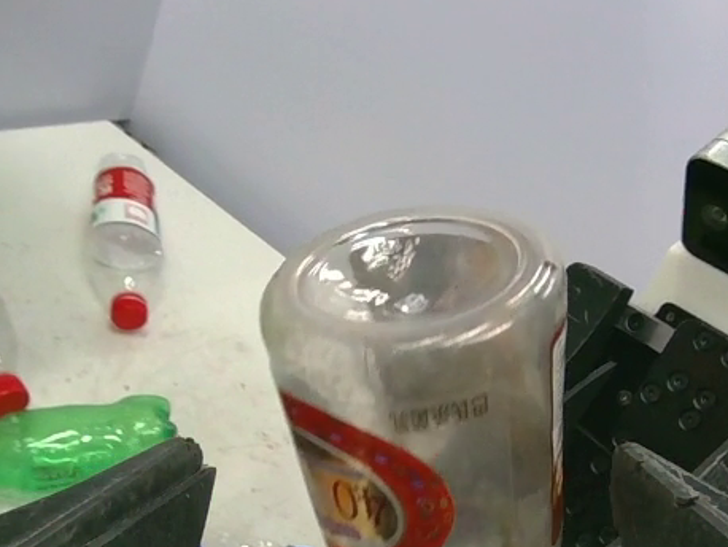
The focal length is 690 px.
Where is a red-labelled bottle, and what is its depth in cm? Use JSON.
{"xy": [126, 255], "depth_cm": 65.6}
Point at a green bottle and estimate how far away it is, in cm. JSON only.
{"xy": [46, 447], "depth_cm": 45.1}
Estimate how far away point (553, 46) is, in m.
0.681
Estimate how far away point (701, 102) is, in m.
0.650
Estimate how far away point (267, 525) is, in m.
0.552
